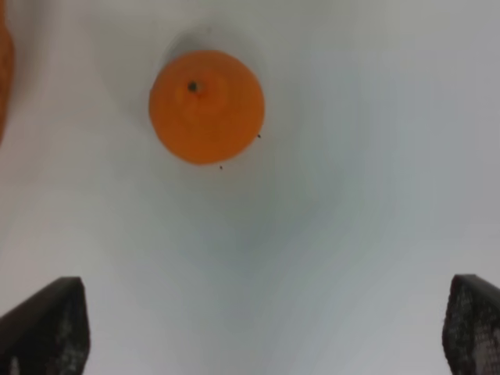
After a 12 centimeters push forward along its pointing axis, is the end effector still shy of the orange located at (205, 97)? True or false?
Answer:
True
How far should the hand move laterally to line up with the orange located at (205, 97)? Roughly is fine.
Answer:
Left by 3 centimeters
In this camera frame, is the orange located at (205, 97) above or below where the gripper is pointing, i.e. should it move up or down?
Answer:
Up
